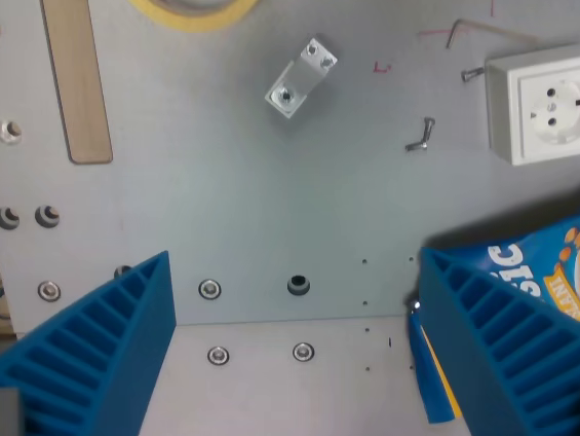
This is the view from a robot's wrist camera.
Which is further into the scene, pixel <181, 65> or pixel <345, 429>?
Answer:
pixel <345, 429>
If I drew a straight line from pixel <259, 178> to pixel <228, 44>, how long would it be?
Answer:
about 10 cm
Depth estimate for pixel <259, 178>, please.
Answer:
about 46 cm
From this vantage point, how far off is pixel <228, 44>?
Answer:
about 42 cm
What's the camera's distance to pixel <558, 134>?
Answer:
about 41 cm
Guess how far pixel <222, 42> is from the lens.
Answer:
about 42 cm
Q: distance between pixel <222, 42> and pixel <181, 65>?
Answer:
about 3 cm
